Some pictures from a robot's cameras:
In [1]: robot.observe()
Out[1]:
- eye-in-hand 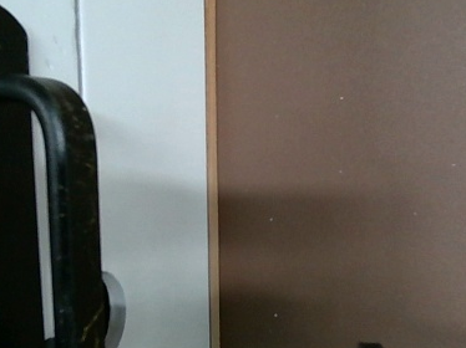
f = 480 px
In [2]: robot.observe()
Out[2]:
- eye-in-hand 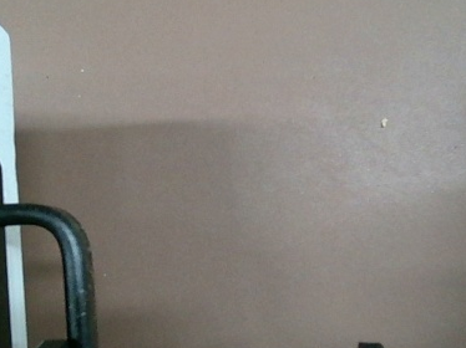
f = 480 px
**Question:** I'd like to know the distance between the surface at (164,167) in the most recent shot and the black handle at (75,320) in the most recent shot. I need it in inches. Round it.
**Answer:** 7 inches.

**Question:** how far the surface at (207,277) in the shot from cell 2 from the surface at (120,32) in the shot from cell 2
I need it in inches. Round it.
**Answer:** 7 inches.

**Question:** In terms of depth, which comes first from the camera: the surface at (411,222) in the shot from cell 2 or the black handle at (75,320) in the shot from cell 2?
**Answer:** The black handle at (75,320) in the shot from cell 2.

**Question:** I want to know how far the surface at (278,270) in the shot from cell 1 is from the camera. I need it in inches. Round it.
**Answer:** 11 inches.

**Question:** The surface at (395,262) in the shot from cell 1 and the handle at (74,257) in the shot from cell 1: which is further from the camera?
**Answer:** The surface at (395,262) in the shot from cell 1.

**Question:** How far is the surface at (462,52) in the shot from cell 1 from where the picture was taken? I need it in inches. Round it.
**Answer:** 9 inches.

